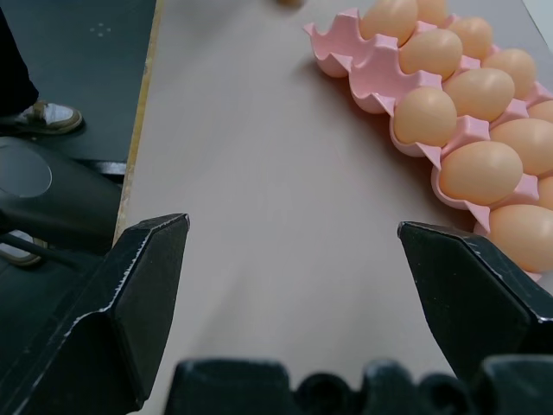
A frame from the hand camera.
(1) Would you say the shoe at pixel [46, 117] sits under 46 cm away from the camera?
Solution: no
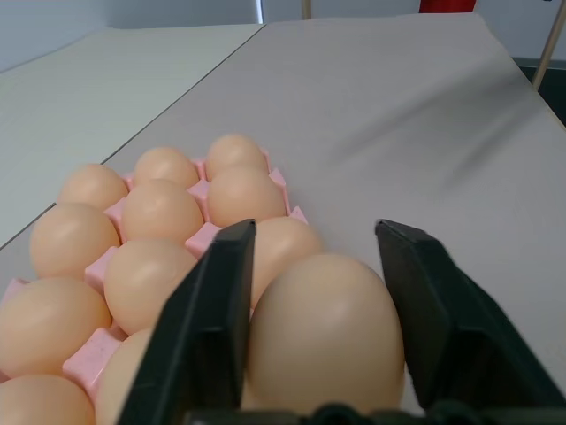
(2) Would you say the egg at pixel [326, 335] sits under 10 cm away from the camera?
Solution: yes
